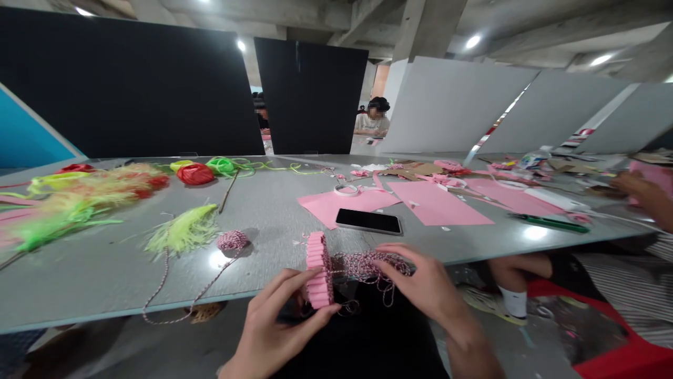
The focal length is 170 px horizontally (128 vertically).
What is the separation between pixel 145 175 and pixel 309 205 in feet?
1.997

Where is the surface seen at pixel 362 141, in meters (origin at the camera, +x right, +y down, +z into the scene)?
(0.314, -0.591, 1.554)

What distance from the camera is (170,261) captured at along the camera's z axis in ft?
1.083

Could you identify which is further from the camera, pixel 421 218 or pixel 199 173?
pixel 199 173

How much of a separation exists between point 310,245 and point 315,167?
0.632 metres

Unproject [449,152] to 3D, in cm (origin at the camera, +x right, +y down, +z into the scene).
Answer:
(94.3, -37.7, 129.7)

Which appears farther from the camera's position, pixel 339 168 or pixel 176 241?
pixel 339 168

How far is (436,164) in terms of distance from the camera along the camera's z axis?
896mm

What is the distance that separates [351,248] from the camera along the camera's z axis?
1.213ft

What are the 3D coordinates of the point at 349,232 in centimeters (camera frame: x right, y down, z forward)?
(5.1, 14.6, 41.6)

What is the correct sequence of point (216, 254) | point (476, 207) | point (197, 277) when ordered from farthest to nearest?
point (476, 207) > point (216, 254) > point (197, 277)

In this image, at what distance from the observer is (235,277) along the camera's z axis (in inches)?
11.80

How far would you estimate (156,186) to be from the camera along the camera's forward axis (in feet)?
1.919

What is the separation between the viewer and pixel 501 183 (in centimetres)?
77.4

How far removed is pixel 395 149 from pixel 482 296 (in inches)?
52.79

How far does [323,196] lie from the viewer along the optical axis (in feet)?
1.877

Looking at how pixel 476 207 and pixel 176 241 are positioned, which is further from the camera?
pixel 476 207

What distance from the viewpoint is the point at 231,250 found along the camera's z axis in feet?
1.123

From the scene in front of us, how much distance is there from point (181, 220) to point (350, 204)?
1.486 feet

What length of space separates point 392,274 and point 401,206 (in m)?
0.329

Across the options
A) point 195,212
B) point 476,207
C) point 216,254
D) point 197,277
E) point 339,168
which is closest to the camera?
point 197,277

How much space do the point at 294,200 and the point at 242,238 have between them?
22.7 centimetres

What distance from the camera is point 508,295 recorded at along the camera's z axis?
88.1 cm
